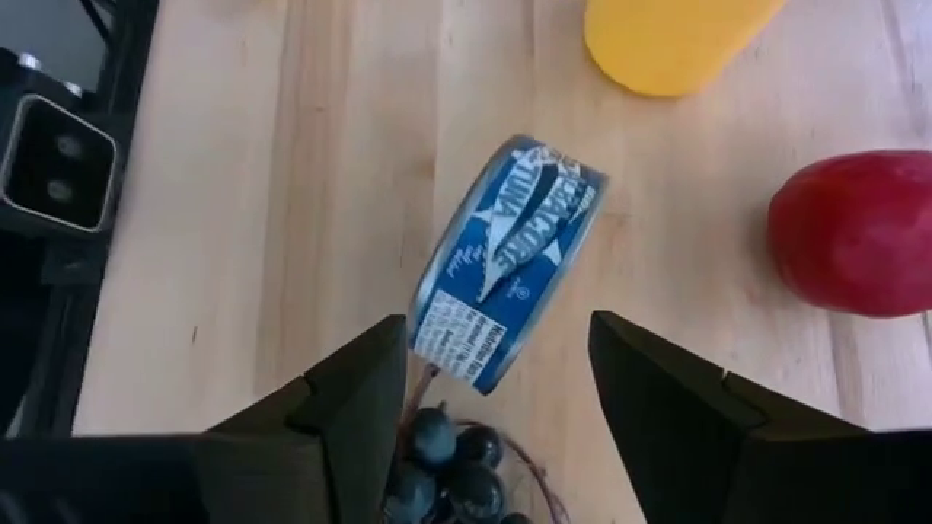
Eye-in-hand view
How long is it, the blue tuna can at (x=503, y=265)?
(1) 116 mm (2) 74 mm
2
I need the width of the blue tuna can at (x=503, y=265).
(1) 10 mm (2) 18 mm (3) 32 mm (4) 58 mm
3
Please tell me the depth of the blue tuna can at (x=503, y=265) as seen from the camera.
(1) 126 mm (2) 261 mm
1
